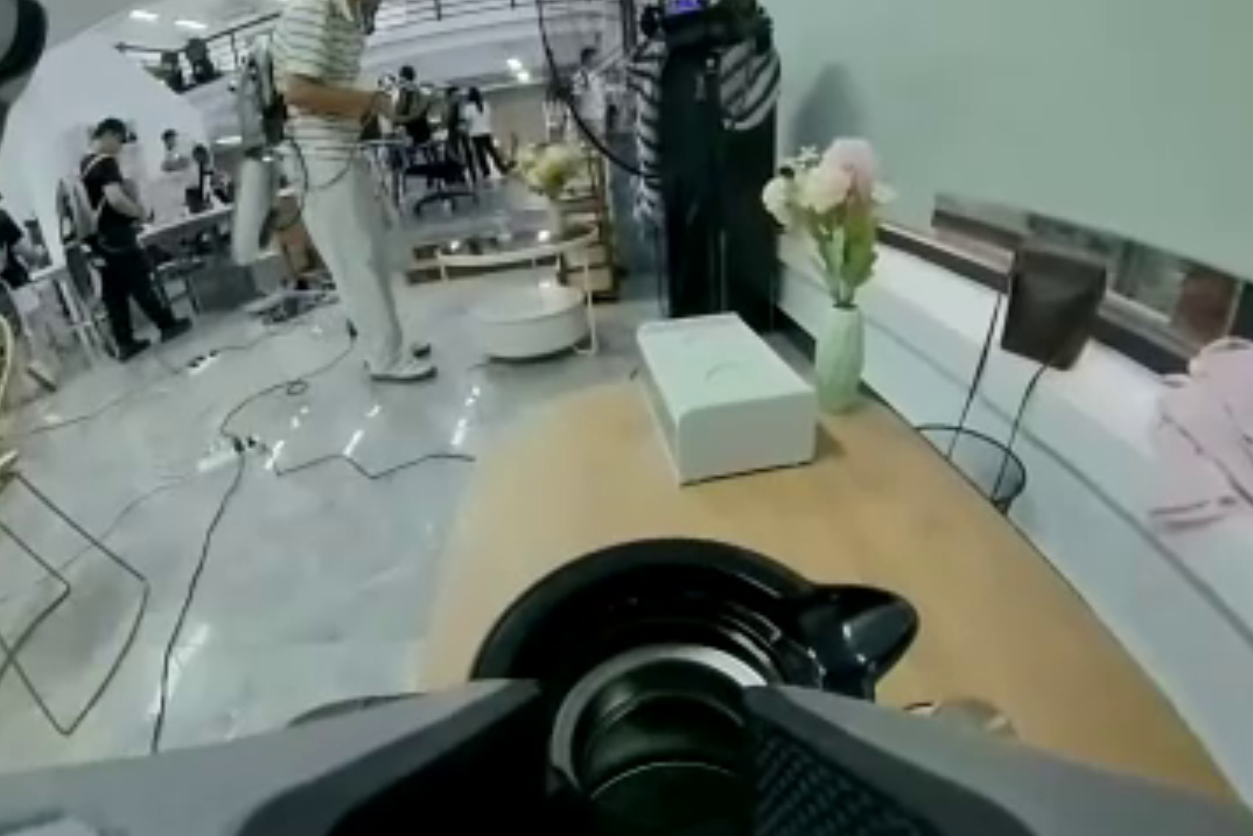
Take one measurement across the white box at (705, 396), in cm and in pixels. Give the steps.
Actual size ≈ 15.2 cm
Opposite edges: (652, 405), (804, 380)
Apparent size = √((804 - 652)² + (405 - 380)²) = 154 px
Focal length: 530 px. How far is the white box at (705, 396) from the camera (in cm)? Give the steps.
Depth = focal length · actual size / apparent size = 530 · 15.2 / 154 = 52.3 cm
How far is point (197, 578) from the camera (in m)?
1.093
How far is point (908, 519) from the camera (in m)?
0.446
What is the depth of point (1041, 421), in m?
0.818
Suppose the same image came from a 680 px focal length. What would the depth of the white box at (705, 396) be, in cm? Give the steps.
Depth = focal length · actual size / apparent size = 680 · 15.2 / 154 = 67.1 cm
